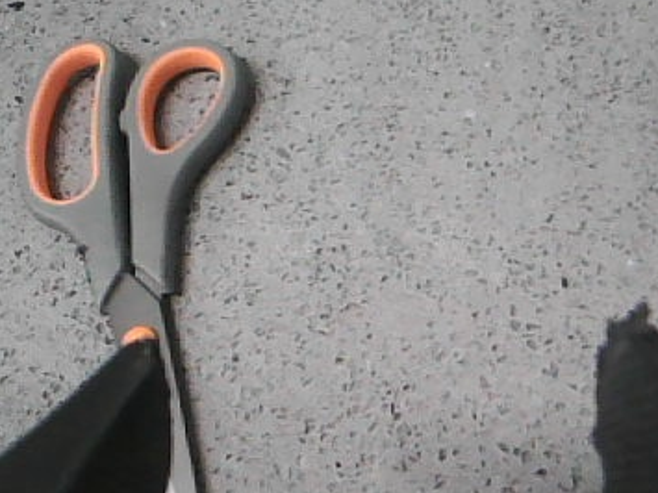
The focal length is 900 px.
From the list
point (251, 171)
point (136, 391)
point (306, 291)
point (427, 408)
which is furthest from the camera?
point (251, 171)

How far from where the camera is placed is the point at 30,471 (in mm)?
86

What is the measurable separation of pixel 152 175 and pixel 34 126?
2.08 inches

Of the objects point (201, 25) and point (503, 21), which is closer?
point (503, 21)

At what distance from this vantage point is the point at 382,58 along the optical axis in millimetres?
310

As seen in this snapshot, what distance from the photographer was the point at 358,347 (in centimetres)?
26.2

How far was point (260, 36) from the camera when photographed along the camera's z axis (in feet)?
1.078

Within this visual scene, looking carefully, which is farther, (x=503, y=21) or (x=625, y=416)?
(x=503, y=21)

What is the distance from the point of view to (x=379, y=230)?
27.8 cm

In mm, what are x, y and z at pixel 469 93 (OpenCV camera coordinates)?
(47, -50, 295)

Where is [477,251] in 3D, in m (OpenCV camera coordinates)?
(0.044, 0.001, 0.267)

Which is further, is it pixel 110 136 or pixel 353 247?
pixel 110 136

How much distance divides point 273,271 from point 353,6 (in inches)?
4.28

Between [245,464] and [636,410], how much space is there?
16.8cm

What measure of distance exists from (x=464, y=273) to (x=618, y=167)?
5.8 cm

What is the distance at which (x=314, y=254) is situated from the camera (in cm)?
27.9

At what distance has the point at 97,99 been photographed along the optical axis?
31.3 centimetres

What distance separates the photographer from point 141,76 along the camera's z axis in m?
0.314

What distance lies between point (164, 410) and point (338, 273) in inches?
6.53

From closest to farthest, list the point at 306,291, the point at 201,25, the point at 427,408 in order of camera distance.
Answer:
the point at 427,408 < the point at 306,291 < the point at 201,25

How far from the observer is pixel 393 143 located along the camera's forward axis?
0.958ft

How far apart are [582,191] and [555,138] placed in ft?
0.071

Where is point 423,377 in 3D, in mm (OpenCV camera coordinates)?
(26, 36, 253)
